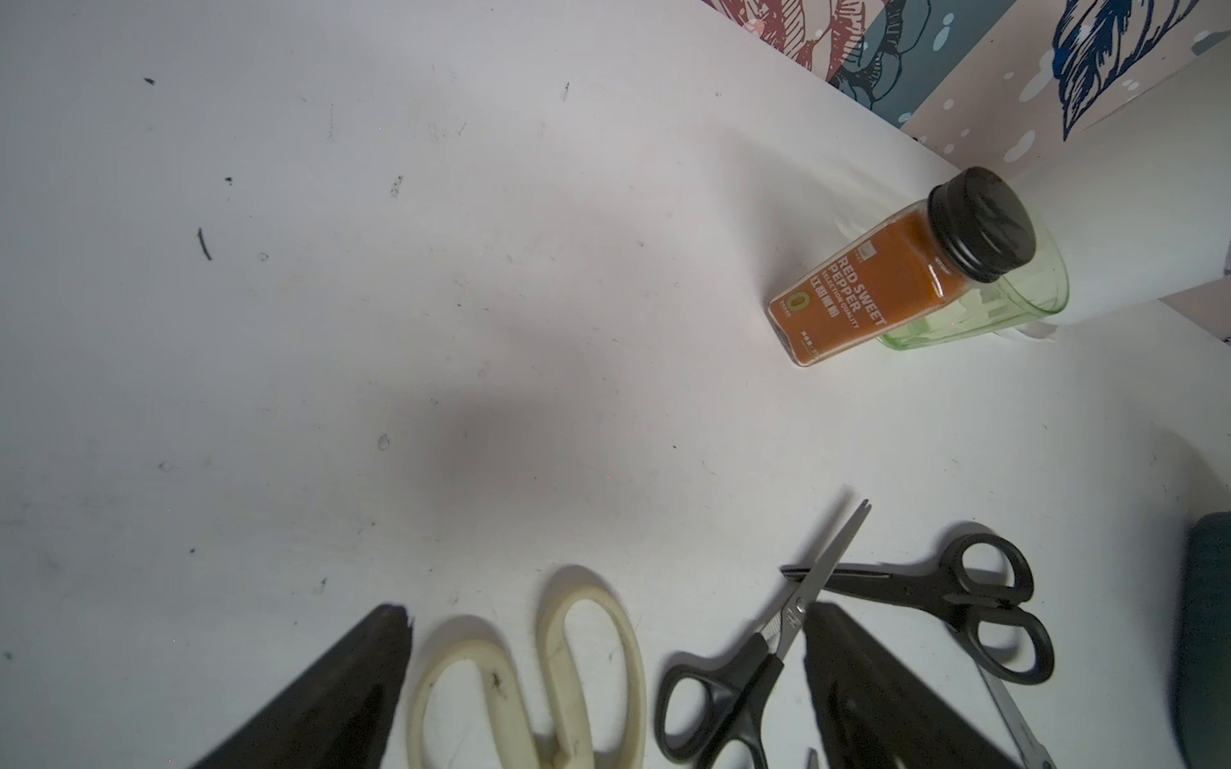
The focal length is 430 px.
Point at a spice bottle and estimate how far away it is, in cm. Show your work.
Pixel: (959, 236)
Edge pixels: (876, 227), (925, 314)
Size in the image = √((925 - 876)² + (314 - 227)²) = 100 px
Actual size ≈ 4.2 cm
Distance = focal length × actual size / size in the image = 430 × 4.2 / 100 = 18.1 cm
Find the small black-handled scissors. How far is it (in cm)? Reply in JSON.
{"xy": [959, 599], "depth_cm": 23.6}
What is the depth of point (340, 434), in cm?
16.2
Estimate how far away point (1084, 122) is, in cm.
39.8
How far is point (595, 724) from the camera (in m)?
0.17
